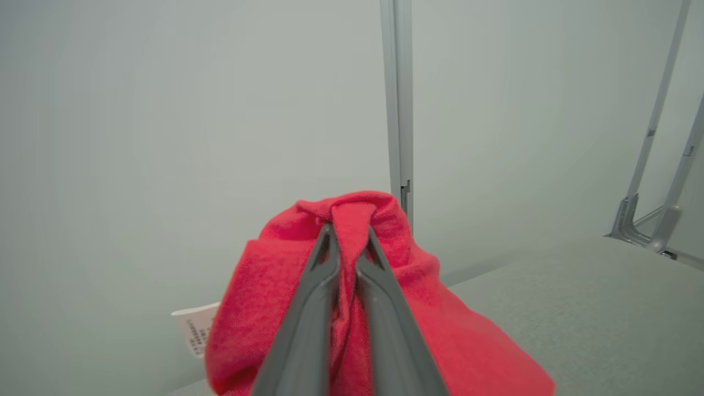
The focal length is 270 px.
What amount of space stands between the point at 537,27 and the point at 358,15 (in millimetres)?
374

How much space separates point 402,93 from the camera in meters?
0.49

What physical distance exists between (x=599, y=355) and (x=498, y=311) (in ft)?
0.45

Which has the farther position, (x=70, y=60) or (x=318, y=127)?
(x=318, y=127)

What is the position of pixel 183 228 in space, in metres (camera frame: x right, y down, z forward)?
(-0.268, 0.057, 0.426)

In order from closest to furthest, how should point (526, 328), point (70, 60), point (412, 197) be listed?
point (70, 60)
point (526, 328)
point (412, 197)

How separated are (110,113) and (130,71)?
0.06 metres

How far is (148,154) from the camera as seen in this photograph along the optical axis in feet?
1.21

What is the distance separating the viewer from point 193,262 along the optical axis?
0.45 metres

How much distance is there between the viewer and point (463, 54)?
48.1 cm

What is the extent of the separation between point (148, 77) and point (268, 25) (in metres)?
0.17

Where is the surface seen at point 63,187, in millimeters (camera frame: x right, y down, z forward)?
(-379, -8, 336)

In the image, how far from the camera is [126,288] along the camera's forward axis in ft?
1.38

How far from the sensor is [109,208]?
0.37 meters

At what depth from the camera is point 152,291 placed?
1.440 feet

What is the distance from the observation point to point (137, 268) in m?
0.42

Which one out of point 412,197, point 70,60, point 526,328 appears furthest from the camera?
point 412,197

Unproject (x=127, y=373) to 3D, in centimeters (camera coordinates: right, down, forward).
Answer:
(-41.2, 33.5, 47.3)

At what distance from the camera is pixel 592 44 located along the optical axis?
0.58 m

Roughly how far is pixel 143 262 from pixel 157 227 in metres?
0.06

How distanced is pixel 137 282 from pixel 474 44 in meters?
0.71

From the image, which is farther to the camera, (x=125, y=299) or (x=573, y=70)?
(x=573, y=70)
